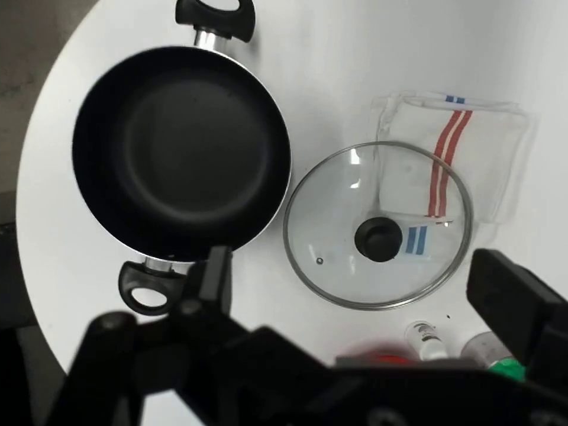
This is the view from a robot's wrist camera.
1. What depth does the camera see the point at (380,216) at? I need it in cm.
60.1 centimeters.
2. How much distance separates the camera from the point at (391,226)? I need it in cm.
55.7 centimeters.
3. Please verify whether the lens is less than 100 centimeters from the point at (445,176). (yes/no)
Yes.
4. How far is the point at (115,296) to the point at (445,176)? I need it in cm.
50.0 centimeters.
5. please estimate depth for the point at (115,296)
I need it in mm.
650 millimeters.
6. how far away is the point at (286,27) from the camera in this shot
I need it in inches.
21.8 inches.
